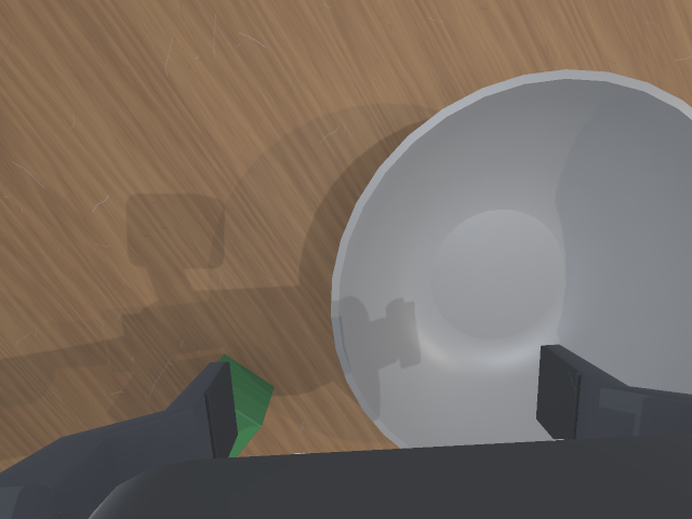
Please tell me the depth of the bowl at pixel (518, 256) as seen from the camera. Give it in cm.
17.8 centimeters
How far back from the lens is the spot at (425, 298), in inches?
7.1 inches
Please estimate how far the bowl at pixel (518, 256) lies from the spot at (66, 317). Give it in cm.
23.7 centimeters
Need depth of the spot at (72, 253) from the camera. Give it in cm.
17.7 centimeters
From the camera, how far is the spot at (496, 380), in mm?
184 millimeters
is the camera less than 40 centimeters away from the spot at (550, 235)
yes
